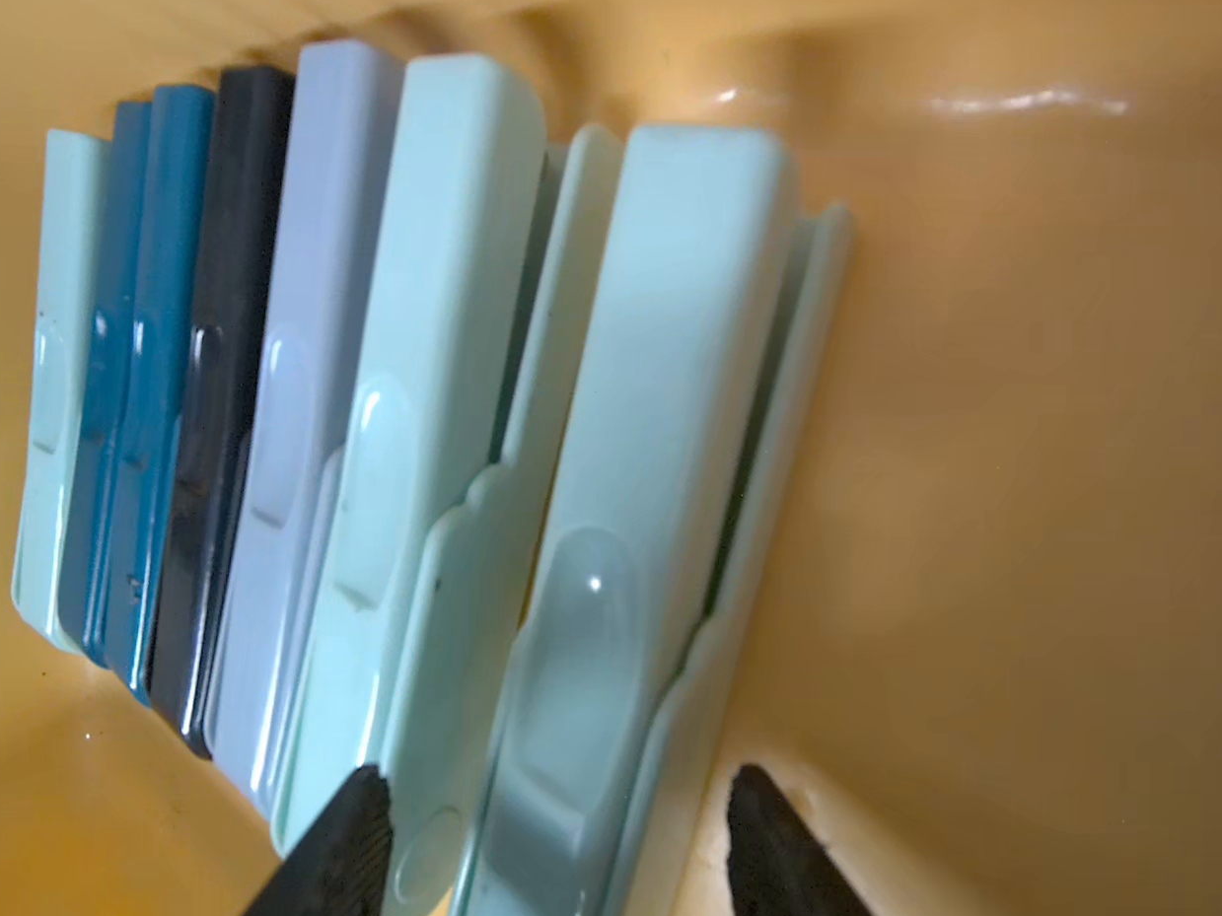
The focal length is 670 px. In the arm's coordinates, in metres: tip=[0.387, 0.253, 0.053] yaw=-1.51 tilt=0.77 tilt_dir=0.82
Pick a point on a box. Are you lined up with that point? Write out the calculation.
Box: at (1160, 463)
Where the gripper would land if lowered vertically: (563, 813)
Offset right in the picture ≈ 0.070 m
Offset up in the picture ≈ 0.047 m
Picture right, in the arm's axes = (cos(yaw), sin(yaw)) = (cos(-1.51), sin(-1.51)) = (0.061, -0.998)
Picture up, in the arm's axes = (-sin(yaw), cos(yaw)) = (0.998, 0.061)
Move = offset right * picture right + offset up * picture up = 0.070 * (0.061, -0.998) + 0.047 * (0.998, 0.061) = (0.051, -0.067) m
New position = tip + move = (0.387, 0.253) + (0.051, -0.067) = (0.438, 0.186) m
Length of the move = sqrt(0.051^2 + (-0.067)^2) = 0.084 m
Lined up (within 0.02 m)? 0.084 >= 0.02, so no
